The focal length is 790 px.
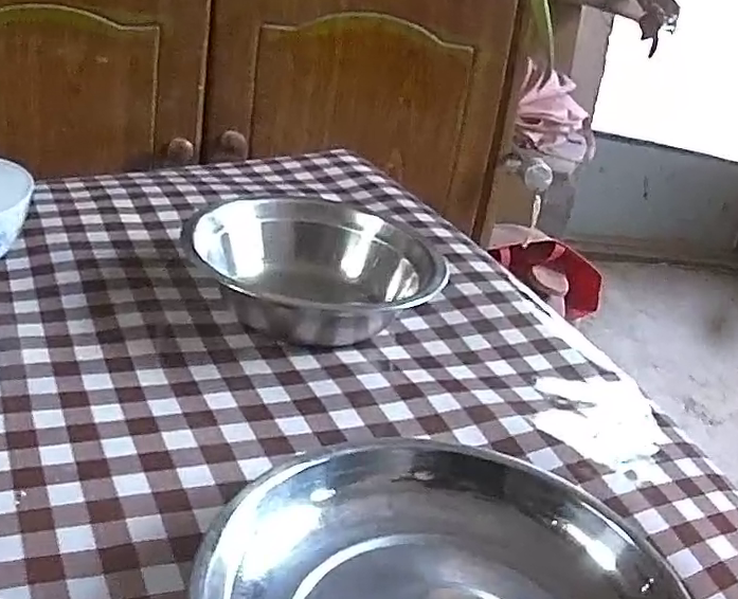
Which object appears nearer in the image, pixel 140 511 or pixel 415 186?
pixel 140 511

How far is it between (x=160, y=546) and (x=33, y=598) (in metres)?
0.059

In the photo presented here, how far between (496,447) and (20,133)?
59.5cm

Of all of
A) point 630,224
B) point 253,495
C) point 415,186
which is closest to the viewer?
point 253,495

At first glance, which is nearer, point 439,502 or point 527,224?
point 439,502

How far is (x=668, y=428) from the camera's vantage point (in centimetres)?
47.0

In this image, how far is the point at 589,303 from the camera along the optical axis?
1367 millimetres

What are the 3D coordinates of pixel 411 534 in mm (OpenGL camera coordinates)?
(21, -104, -343)

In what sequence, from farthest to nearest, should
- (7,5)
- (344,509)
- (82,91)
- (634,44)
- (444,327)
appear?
(634,44) > (82,91) > (7,5) > (444,327) > (344,509)

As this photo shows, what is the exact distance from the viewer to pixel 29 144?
2.497 feet

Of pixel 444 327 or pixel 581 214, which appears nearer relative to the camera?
pixel 444 327

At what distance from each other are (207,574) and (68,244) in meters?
0.345

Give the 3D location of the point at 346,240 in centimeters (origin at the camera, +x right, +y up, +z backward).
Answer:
(-1.5, 4.1, -54.7)

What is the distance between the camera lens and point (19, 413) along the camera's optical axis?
0.368 metres

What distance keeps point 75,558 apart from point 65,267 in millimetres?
270

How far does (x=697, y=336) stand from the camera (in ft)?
5.728

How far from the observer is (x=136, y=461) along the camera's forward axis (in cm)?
35.3

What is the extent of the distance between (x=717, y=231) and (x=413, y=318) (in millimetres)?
1981

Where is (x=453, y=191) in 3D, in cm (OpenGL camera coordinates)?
(11.0, 13.9, -100.3)

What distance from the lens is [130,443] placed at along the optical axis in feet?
1.194

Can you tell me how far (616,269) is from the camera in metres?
1.980

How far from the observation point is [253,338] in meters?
0.480

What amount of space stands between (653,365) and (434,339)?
1.187 metres
